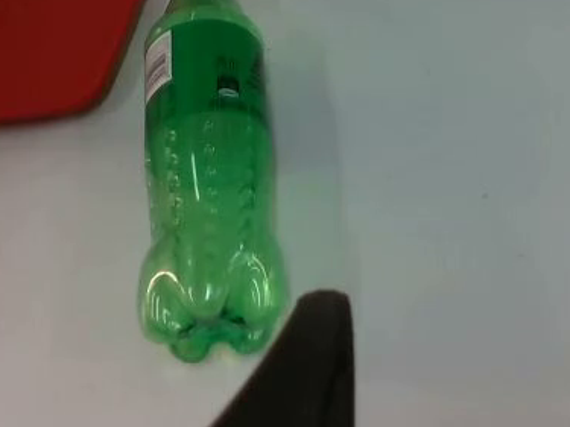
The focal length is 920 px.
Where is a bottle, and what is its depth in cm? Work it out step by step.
Position in the image: (213, 280)
Edge pixels: (146, 150), (272, 150)
Span in pixels = 272 - 146 = 126 px
Real span ≈ 5.7 cm
Depth = focal length × real span / span in pixels = 920 × 5.7 / 126 = 41.6 cm
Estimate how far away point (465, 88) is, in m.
0.499
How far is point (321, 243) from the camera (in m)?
0.439
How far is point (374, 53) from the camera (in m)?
0.517
